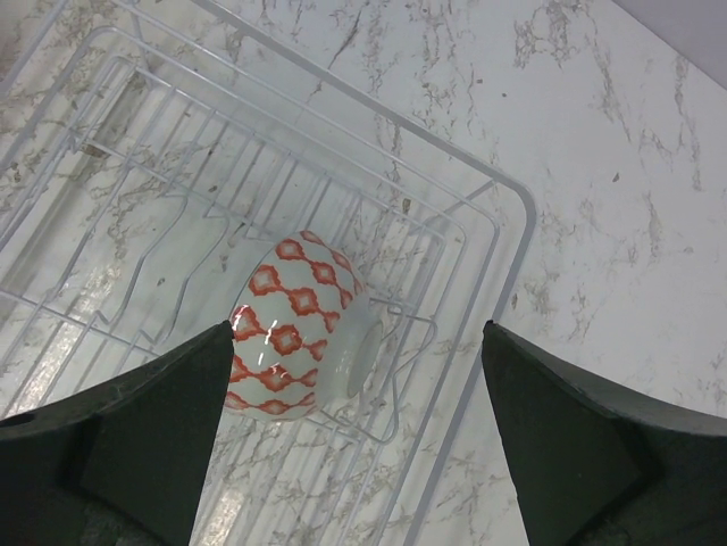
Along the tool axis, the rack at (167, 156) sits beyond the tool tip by 19.9 centimeters.
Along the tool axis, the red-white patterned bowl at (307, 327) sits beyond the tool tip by 4.1 centimeters.
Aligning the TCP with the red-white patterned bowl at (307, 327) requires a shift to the left.
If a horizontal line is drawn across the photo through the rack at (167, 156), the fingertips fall below it.
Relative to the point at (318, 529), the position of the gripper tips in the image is higher.
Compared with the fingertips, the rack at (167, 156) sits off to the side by 14.1 centimeters left.
